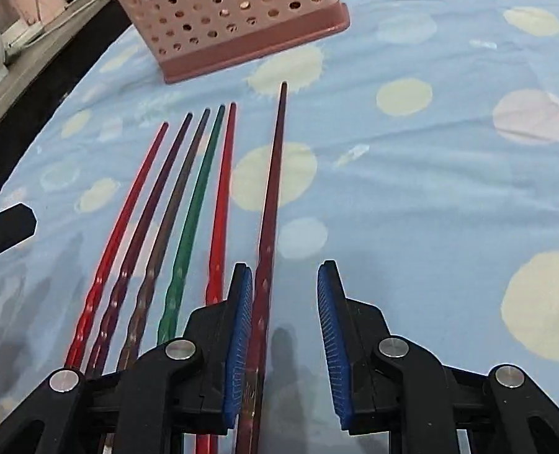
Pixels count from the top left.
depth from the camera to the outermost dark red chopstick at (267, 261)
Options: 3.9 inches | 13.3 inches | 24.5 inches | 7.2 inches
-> 7.2 inches
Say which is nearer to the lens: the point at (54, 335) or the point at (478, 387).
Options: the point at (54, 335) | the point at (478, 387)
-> the point at (478, 387)
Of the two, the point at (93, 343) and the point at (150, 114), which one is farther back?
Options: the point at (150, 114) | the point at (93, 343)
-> the point at (150, 114)
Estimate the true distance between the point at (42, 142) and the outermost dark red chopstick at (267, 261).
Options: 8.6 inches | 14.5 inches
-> 14.5 inches
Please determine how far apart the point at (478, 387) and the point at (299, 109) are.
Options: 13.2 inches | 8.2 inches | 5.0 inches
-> 8.2 inches
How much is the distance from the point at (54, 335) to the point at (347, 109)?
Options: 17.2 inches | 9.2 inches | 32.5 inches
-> 9.2 inches
